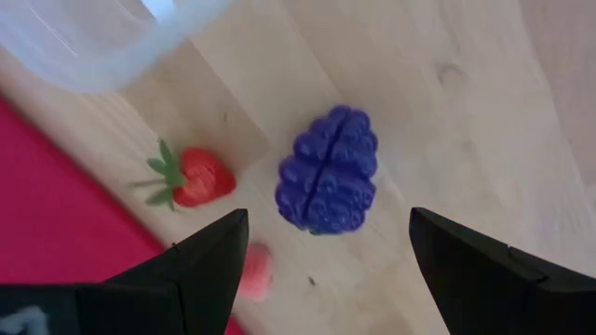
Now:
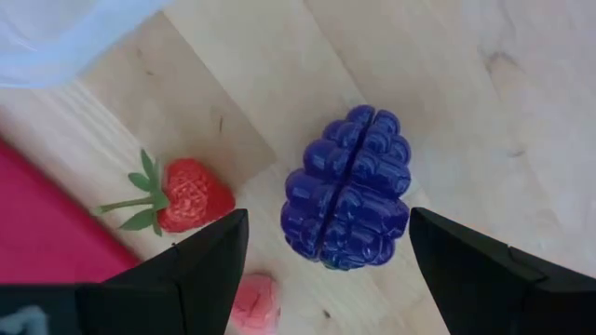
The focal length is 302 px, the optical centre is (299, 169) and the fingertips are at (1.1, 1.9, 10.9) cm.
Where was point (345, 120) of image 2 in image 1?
[326, 117]
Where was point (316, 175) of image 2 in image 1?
[303, 161]
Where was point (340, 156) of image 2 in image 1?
[322, 145]
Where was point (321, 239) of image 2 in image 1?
[307, 210]
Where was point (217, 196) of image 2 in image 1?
[223, 178]
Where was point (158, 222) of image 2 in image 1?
[174, 199]
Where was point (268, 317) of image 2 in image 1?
[264, 281]
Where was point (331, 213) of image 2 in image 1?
[315, 190]
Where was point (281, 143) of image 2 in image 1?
[275, 133]
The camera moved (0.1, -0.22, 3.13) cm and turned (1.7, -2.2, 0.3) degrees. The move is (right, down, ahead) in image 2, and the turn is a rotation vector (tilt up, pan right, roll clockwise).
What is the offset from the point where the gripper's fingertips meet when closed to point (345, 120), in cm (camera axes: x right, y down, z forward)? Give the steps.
In image 1: (326, 117)
Lens distortion: small
With the camera's turn undone = (326, 117) rotated by (-1.7, 2.2, -0.3) degrees = (337, 126)
Disparity in x = 337 - 345 = -8 px, too small to triangulate
Depth by eye: about 12.1 cm
Right of the camera = (x - centre x) * depth / focal length = (345 - 299) * 12.1 / 302 = 1.8 cm
Down from the camera = (y - centre y) * depth / focal length = (120 - 169) * 12.1 / 302 = -2.0 cm
Offset = (right, down, depth) - fingertips = (1.8, -2.0, 12.1) - (1.1, 1.9, 10.9) = (0.7, -3.9, 1.2) cm
Would the fingertips close on that exact spot? no
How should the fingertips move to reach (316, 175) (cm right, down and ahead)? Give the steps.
In image 1: (303, 161)
Lens distortion: small
With the camera's turn undone = (303, 161) rotated by (-1.7, 2.2, -0.3) degrees = (315, 170)
Disparity in y = 170 - 175 = -5 px, too small to triangulate
Depth by eye: about 11.2 cm
Right of the camera = (x - centre x) * depth / focal length = (316 - 299) * 11.2 / 302 = 0.6 cm
Down from the camera = (y - centre y) * depth / focal length = (175 - 169) * 11.2 / 302 = 0.2 cm
Offset = (right, down, depth) - fingertips = (0.6, 0.2, 11.2) - (1.1, 1.9, 10.9) = (-0.5, -1.7, 0.3) cm
Would the fingertips close on that exact spot? maybe
